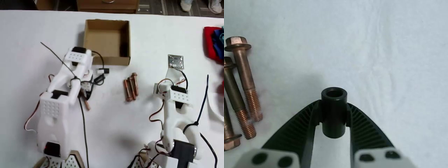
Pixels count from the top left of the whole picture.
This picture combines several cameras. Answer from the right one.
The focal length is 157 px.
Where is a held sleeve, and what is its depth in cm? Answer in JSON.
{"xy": [334, 101], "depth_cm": 11.6}
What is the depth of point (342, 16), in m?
0.148
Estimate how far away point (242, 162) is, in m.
0.070
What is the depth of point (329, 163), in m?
0.151
